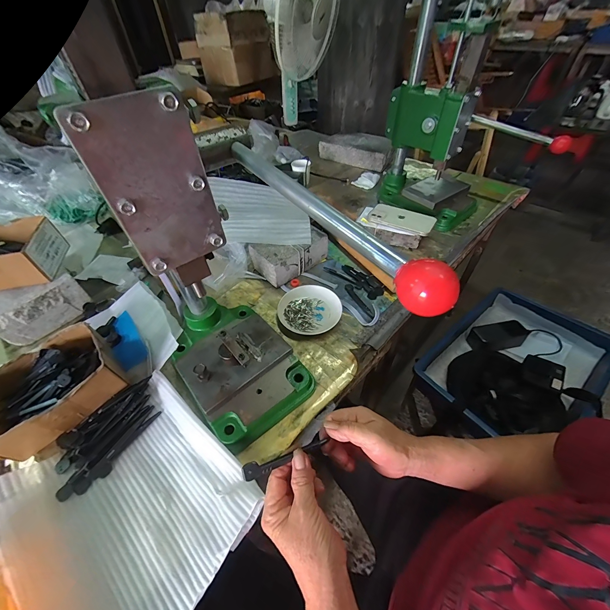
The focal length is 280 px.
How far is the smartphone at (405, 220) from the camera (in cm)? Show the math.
Edges: (368, 213), (432, 228)
True size across the view ≈ 15.4 cm
Size in the image = √((432 - 368)² + (228 - 213)²) = 66 px
Depth = focal length × true size / size in the image = 280 × 15.4 / 66 = 65.3 cm
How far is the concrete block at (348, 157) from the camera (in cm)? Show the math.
Edges: (318, 149), (385, 164)
True size across the view ≈ 23.8 cm
Size in the image = √((385 - 318)² + (164 - 149)²) = 69 px
Depth = focal length × true size / size in the image = 280 × 23.8 / 69 = 96.6 cm
